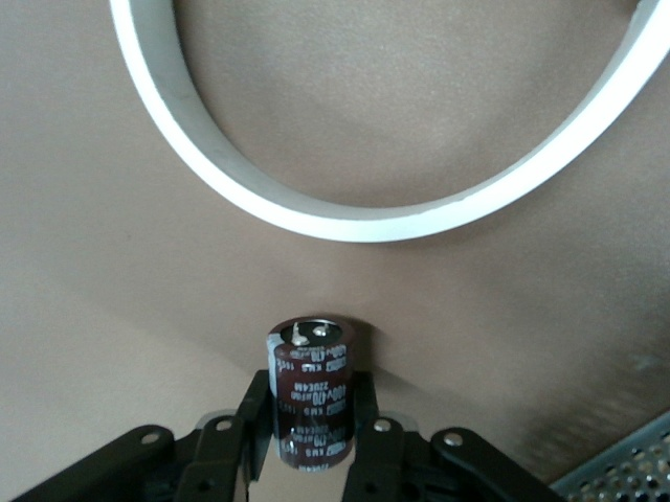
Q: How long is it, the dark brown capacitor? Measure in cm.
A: 5.3 cm.
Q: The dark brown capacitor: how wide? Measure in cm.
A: 2.7 cm.
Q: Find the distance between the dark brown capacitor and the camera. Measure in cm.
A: 13.0 cm.
